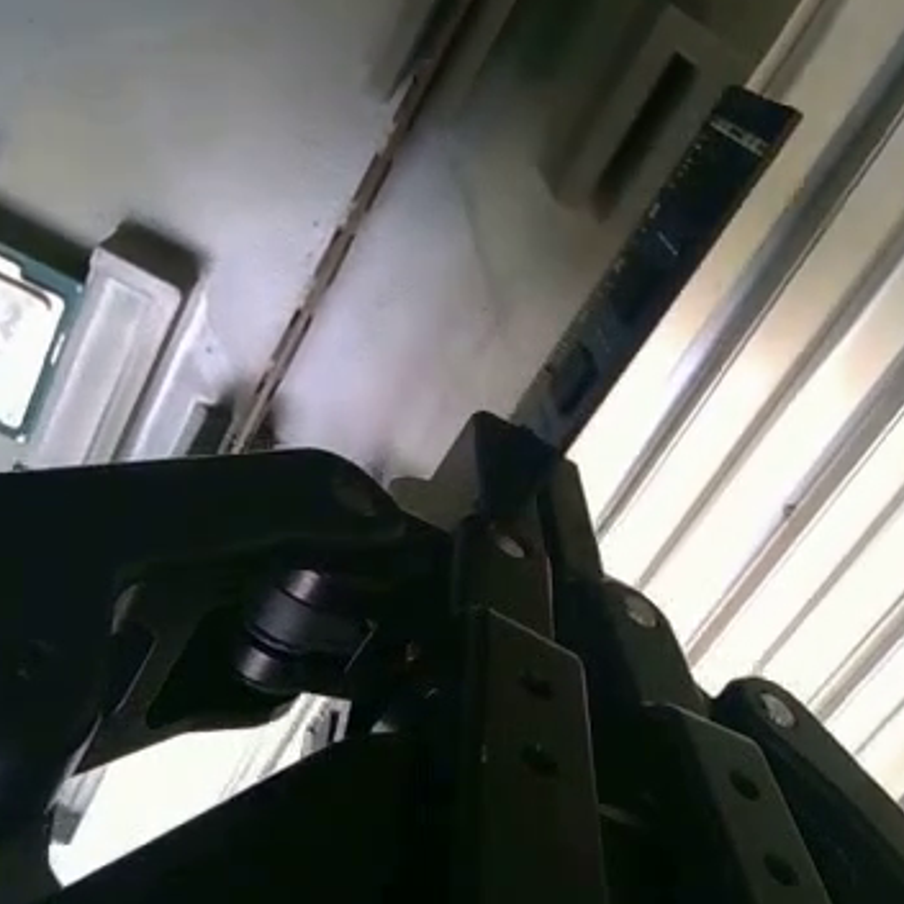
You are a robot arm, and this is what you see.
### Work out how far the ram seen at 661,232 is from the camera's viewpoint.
About 0.137 m

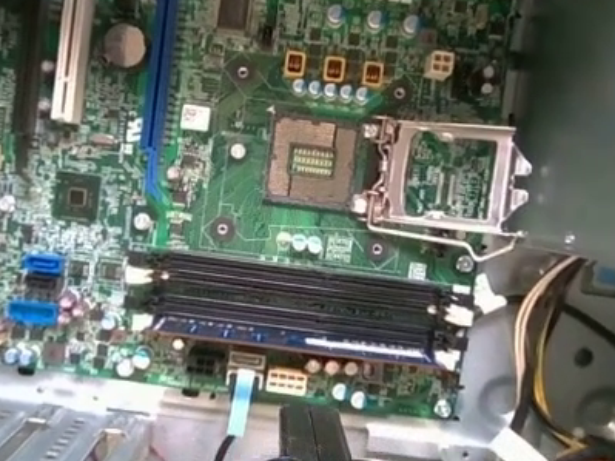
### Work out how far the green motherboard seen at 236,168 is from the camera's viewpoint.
About 0.294 m

